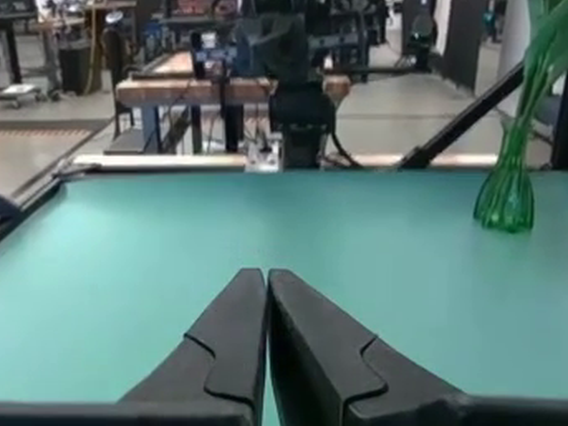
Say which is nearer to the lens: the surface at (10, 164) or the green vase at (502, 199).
green vase at (502, 199)
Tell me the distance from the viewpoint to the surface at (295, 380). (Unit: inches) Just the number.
3
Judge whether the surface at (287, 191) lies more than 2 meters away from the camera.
No
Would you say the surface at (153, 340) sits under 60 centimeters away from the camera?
Yes
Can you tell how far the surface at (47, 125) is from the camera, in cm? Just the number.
462
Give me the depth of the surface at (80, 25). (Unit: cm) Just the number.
519
